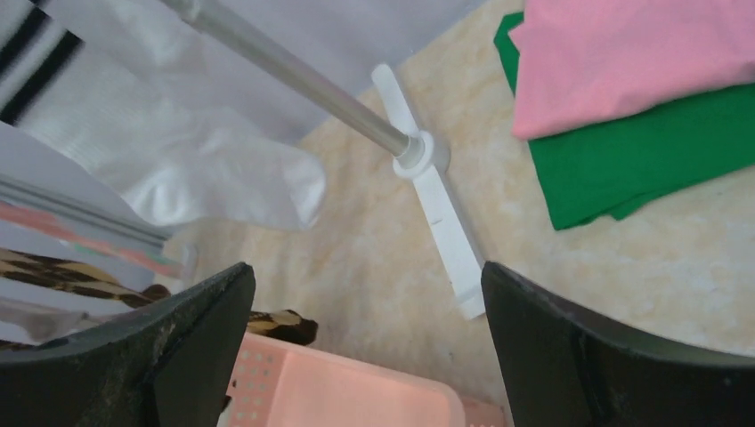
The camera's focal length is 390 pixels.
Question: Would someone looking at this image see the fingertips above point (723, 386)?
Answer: Yes.

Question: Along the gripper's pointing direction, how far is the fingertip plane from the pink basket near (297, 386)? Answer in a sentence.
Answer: The approach depth from the fingertips to the pink basket near (297, 386) is about 5 centimetres.

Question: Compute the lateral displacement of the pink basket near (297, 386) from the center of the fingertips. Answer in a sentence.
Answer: The side-to-side move that centers the gripper on the pink basket near (297, 386) is 8 centimetres left.

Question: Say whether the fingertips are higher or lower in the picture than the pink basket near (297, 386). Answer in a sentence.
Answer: The fingertips are higher in the picture.

